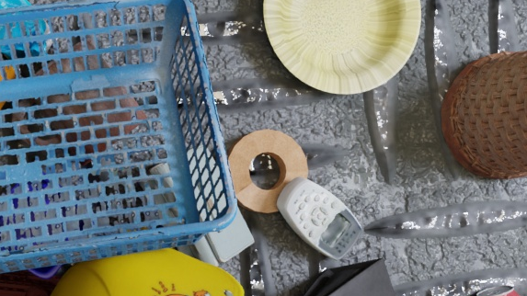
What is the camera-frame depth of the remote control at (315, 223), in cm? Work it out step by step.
Opposite edges: (284, 186), (352, 246)
True size across the view ≈ 10.2 cm
Apparent size = √((352 − 284)² + (246 − 186)²) = 91 px
Focal length ≈ 840 px
Distance = focal length × true size ÷ apparent size = 840 × 10.2 ÷ 91 = 94.2 cm
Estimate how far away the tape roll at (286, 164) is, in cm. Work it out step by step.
Opposite edges: (268, 129), (268, 213)
True size across the view ≈ 9.6 cm
Apparent size = 213 − 129 = 84 px
Distance = focal length × true size ÷ apparent size = 840 × 9.6 ÷ 84 = 96.0 cm
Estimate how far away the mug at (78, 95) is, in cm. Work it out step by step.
Opposite edges: (0, 104), (162, 104)
True size across the view ≈ 17.7 cm
Apparent size = 162 − 0 = 162 px
Distance = focal length × true size ÷ apparent size = 840 × 17.7 ÷ 162 = 91.8 cm
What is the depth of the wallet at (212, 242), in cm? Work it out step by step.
Opposite edges: (161, 162), (219, 264)
True size across the view ≈ 12.7 cm
Apparent size = √((219 − 161)² + (264 − 162)²) = 117 px
Distance = focal length × true size ÷ apparent size = 840 × 12.7 ÷ 117 = 91.2 cm
